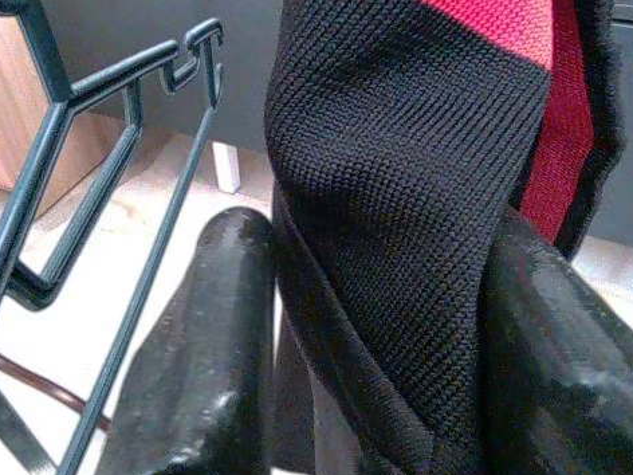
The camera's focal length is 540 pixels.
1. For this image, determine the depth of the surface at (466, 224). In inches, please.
2.7 inches or so.
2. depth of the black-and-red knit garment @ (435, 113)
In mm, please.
The camera is 73 millimeters from the black-and-red knit garment @ (435, 113).
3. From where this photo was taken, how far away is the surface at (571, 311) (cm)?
It's about 6.3 centimeters away.
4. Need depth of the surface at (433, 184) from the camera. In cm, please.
Its depth is about 7.0 centimeters.
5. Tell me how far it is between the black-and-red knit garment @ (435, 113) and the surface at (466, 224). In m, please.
Close to 0.016 meters.
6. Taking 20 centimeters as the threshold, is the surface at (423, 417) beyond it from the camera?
No.
